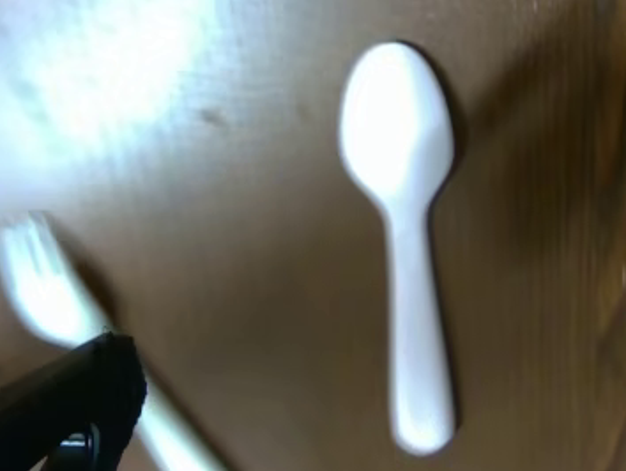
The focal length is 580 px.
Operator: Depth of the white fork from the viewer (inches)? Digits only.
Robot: 8.8
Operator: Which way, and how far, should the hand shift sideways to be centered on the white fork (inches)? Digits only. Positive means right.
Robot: -5.3
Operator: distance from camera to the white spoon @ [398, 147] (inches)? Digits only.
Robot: 7.3
